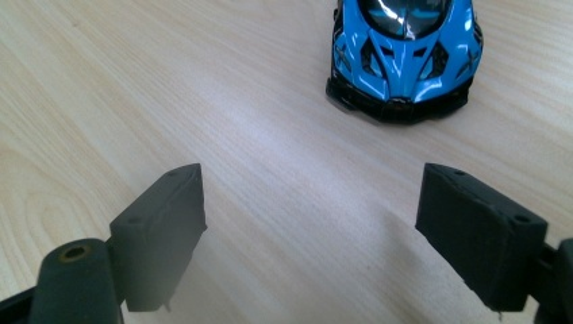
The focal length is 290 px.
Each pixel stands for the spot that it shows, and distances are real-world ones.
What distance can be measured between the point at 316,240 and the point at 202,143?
0.073 m

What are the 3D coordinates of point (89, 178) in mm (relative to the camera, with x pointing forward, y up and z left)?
(145, -9, 97)

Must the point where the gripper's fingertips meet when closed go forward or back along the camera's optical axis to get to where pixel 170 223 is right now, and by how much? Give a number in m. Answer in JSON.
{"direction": "back", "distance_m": 0.039}

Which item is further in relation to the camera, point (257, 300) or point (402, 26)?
point (402, 26)

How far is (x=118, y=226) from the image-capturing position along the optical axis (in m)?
0.062

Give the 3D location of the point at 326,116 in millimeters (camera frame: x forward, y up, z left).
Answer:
(146, 22, -20)

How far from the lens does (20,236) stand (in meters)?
0.135

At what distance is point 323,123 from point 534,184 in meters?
0.093

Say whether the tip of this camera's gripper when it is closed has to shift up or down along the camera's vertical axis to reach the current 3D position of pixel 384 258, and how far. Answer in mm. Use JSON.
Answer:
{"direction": "down", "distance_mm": 32}

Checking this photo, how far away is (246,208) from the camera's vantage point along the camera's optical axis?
130 millimetres

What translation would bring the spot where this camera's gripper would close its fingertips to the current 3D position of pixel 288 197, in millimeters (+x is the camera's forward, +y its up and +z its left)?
(18, -9, 8)

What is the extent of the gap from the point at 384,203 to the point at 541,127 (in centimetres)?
8.2

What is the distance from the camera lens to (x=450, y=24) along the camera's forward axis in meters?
0.135

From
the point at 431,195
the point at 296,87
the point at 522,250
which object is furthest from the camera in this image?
the point at 296,87

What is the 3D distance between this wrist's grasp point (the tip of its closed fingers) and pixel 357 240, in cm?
3.3

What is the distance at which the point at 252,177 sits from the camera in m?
0.136

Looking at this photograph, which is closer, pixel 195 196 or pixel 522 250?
pixel 522 250

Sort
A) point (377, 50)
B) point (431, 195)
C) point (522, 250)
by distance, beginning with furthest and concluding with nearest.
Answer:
point (377, 50) → point (431, 195) → point (522, 250)

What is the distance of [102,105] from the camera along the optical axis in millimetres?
164

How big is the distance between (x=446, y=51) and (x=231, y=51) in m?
0.113

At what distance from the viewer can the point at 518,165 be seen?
4.97 inches

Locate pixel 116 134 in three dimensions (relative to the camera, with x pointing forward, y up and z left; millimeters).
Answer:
(155, 14, 89)

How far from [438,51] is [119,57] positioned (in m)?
0.179

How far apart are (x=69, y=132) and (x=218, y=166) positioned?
0.089 m

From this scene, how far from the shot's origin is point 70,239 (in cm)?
13.2

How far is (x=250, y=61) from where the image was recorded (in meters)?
0.168

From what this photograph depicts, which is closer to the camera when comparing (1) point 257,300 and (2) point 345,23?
(1) point 257,300
